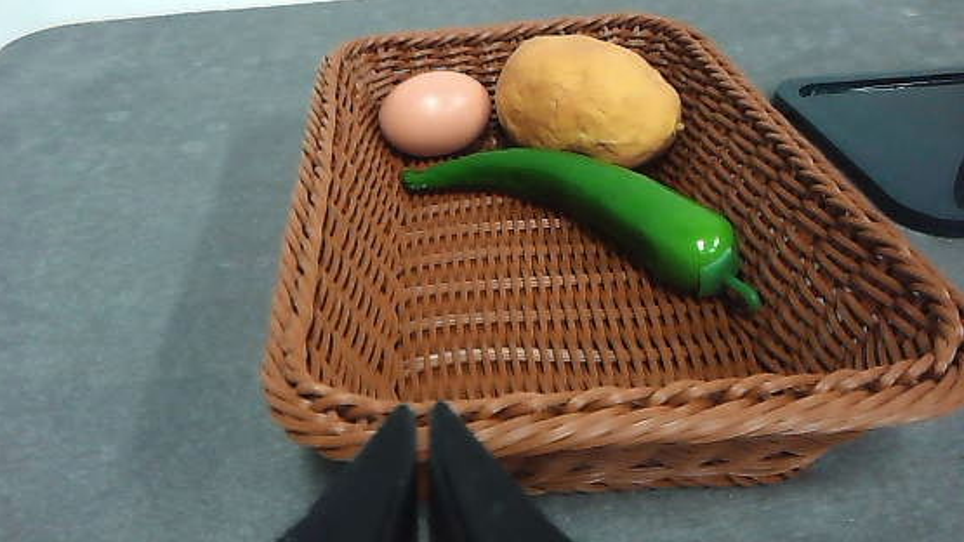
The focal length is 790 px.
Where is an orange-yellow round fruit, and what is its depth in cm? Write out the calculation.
Pixel: (587, 99)
Opposite edges: (499, 78), (681, 116)
Span in pixels = √((681 - 499)² + (116 - 78)²) = 186 px
Actual span ≈ 8.9 cm
Distance = focal length × actual span / span in pixels = 790 × 8.9 / 186 = 37.8 cm
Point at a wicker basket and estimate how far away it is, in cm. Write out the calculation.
Pixel: (325, 343)
Opposite edges: (283, 252), (917, 252)
Span in pixels = 917 - 283 = 634 px
Actual span ≈ 19.7 cm
Distance = focal length × actual span / span in pixels = 790 × 19.7 / 634 = 24.5 cm
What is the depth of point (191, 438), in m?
0.278
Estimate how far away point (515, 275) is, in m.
0.332
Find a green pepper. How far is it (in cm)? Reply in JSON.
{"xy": [601, 207], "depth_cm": 32.6}
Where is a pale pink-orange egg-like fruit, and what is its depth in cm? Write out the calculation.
Pixel: (436, 112)
Opposite edges: (379, 114), (490, 114)
Span in pixels = 490 - 379 = 111 px
Actual span ≈ 5.7 cm
Distance = focal length × actual span / span in pixels = 790 × 5.7 / 111 = 40.6 cm
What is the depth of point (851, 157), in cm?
40.3
